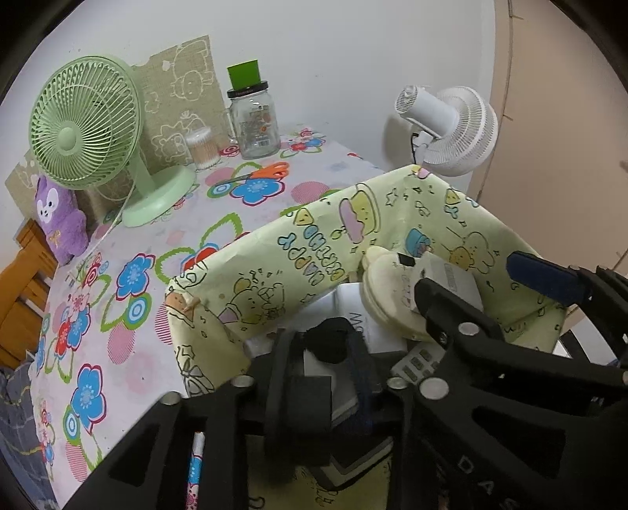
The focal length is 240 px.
Estimate the distance that separates the surface at 385,153 and the surface at 266,86.
Answer:
approx 51.1 centimetres
Between the surface at 342,260 and the surface at 440,152, which is further from where the shot was taken?
Answer:
That's the surface at 440,152.
Range to the surface at 385,153?
Answer:
It's about 70.4 centimetres away.
How far does the surface at 266,86 lie from the point of view of this shot?
Answer:
Its depth is about 30.9 centimetres.
Along the viewing direction, how far away is the surface at 402,406?
Answer:
Its depth is about 6.1 centimetres.
